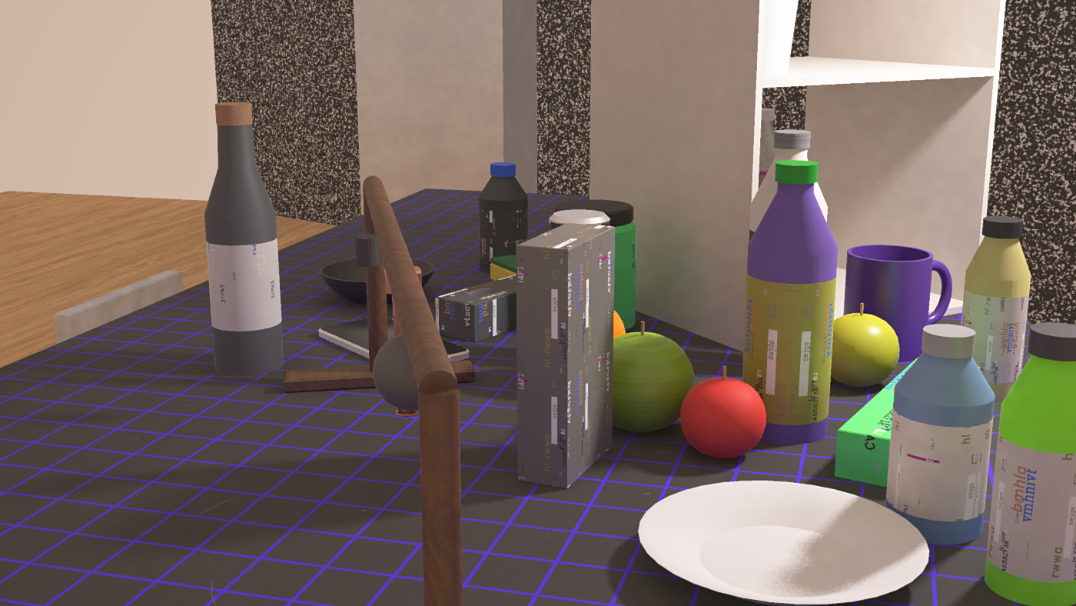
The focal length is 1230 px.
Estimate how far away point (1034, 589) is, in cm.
66.2
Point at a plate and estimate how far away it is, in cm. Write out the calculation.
Location: (783, 542)
Edges: (638, 531), (927, 556)
Size in the image = sqrt((927 - 638)^2 + (556 - 531)^2) = 290 px
True size ≈ 16.2 cm
Distance = focal length * true size / size in the image = 1230 * 16.2 / 290 = 68.7 cm
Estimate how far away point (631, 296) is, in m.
1.19
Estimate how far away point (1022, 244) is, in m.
3.79
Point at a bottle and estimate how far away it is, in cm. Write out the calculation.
Location: (997, 302)
Edges: (963, 304), (1026, 310)
Size in the image = sqrt((1026 - 963)^2 + (310 - 304)^2) = 63 px
True size ≈ 4.8 cm
Distance = focal length * true size / size in the image = 1230 * 4.8 / 63 = 93.7 cm
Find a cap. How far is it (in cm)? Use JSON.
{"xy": [366, 251], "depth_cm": 93.5}
